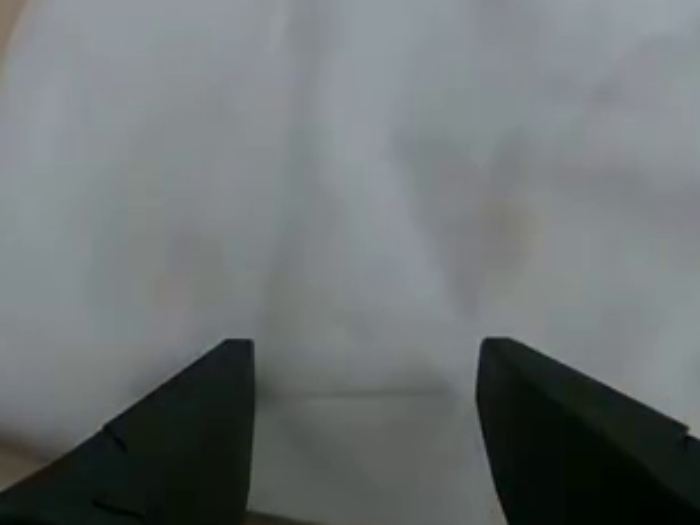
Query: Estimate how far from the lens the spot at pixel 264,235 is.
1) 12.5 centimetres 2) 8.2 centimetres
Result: 1) 12.5 centimetres
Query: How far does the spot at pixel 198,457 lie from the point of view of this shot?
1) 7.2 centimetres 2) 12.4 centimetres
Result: 1) 7.2 centimetres
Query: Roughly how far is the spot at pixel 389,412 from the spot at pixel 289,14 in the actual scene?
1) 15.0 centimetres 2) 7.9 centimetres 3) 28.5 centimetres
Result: 2) 7.9 centimetres
